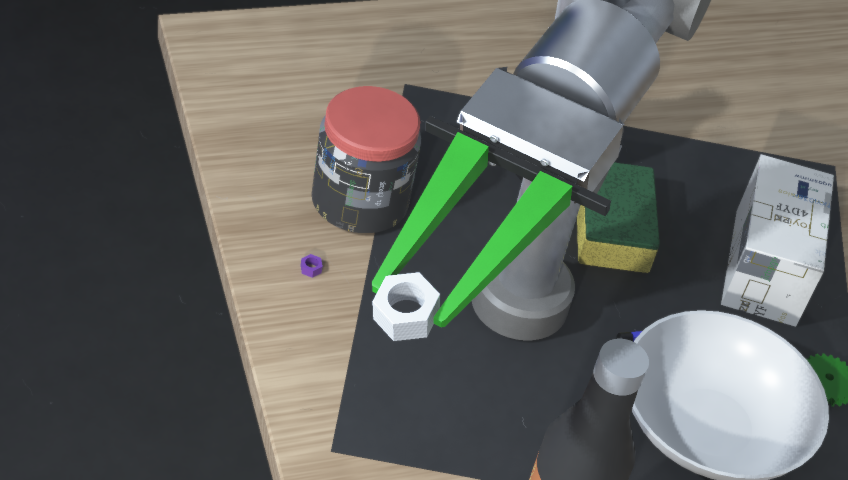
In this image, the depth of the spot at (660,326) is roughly 1.18 meters.
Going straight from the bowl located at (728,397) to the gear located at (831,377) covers 0.09 meters.
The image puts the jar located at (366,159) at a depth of 1.20 meters.
